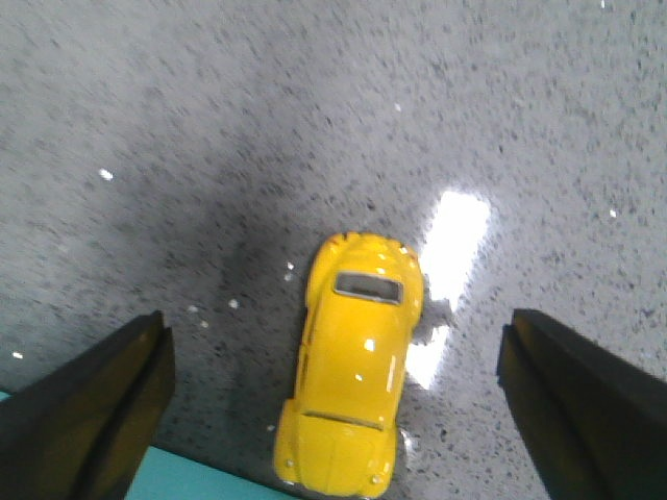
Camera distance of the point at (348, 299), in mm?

190 millimeters, roughly.

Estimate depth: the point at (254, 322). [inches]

8.8 inches.

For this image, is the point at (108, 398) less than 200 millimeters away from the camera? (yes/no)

yes

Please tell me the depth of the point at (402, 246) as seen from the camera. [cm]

It's roughly 21.4 centimeters from the lens.

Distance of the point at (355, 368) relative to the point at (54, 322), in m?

The distance is about 0.136 meters.

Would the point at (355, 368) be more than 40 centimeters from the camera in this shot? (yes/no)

no

